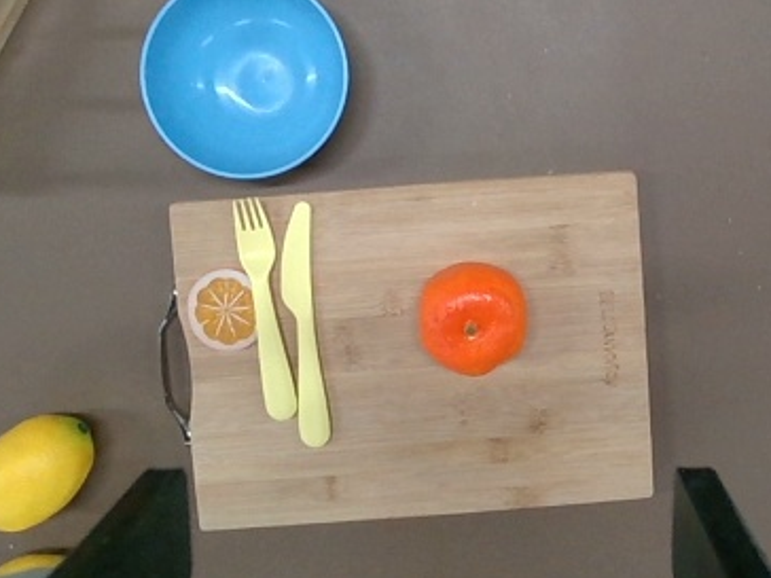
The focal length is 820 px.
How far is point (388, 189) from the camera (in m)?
0.578
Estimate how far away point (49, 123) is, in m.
0.583
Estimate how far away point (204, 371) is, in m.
0.578
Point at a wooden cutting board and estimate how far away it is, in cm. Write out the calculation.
Pixel: (547, 430)
Edge pixels: (192, 365), (644, 335)
Apparent size = sqrt((644 - 192)**2 + (365 - 335)**2) = 453 px
Real size ~ 32.1 cm
Distance = focal length * real size / apparent size = 820 * 32.1 / 453 = 58.1 cm
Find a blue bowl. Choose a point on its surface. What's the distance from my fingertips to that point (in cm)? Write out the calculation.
Where the fingertips would meet: at (434, 486), depth ~ 16.4 cm
Blue bowl: at (246, 56), depth ~ 56.8 cm
Forward = object depth - fingertip depth = 56.8 - 16.4 = 40.4 cm
Right of the fingertips ~ -15.5 cm
Down from the fingertips ~ -14.6 cm
Total distance = sqrt(forward**2 + right**2 + down**2) = sqrt(40.4**2 + (-15.5)**2 + (-14.6)**2) = 45.7 cm
